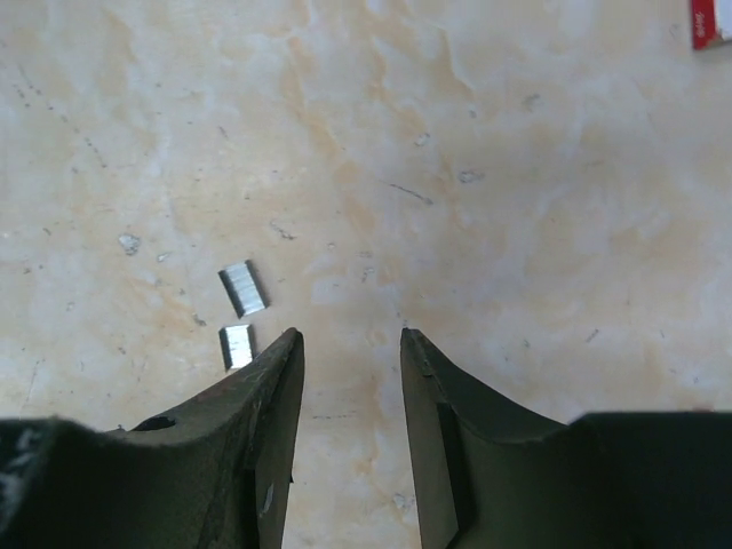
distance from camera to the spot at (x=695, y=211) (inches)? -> It's roughly 7.5 in from the lens.
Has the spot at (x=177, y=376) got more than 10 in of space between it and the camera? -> No
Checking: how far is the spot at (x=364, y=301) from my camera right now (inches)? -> Looks like 7.7 in.
